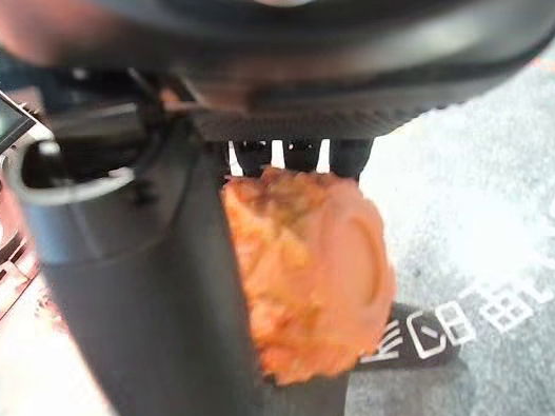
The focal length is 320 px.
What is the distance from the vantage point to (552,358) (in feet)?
0.315

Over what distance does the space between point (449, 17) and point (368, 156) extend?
7.9 cm

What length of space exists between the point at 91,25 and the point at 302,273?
0.252 feet

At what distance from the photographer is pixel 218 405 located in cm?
6.7

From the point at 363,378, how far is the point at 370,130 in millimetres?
107

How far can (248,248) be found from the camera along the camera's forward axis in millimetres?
99

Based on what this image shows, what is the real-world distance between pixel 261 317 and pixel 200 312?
4.1 centimetres

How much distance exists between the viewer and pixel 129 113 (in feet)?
0.159

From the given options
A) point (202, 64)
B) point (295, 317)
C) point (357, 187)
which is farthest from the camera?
point (357, 187)

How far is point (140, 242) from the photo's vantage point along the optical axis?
0.047m

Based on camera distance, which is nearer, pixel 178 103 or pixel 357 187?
pixel 178 103

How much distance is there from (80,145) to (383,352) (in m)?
0.128

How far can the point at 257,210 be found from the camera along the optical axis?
4.10 inches

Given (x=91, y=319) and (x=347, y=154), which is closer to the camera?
(x=91, y=319)

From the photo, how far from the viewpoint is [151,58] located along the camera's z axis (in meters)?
0.045

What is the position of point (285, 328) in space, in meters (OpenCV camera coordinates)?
(0.003, 0.037, 0.096)

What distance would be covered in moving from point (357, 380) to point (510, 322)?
0.061 metres

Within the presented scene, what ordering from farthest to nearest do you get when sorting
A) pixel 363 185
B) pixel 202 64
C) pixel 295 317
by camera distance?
pixel 363 185
pixel 295 317
pixel 202 64

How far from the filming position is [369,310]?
0.110 meters

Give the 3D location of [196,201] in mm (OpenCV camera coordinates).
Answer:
(-14, -1, 53)

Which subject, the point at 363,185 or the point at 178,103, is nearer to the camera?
the point at 178,103

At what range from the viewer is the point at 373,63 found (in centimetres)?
4.6

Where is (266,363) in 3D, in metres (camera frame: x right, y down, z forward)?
(-0.003, 0.050, 0.098)
